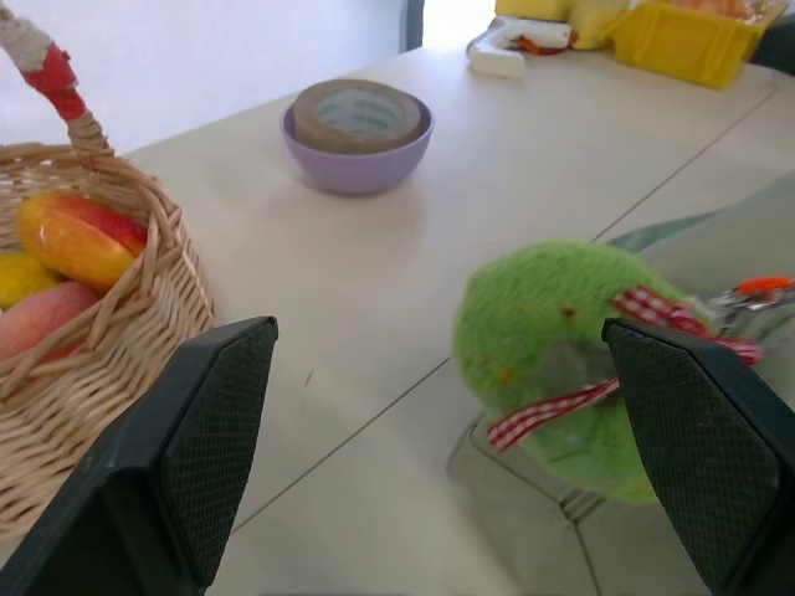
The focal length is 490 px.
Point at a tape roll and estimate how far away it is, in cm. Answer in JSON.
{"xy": [354, 117], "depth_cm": 44.6}
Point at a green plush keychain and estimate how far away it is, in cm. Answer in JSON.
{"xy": [528, 347], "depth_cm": 12.6}
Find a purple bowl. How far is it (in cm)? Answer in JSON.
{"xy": [374, 173], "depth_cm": 40.1}
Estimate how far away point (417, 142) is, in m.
0.40
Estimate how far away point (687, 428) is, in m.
0.07
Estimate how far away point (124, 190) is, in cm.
28.8
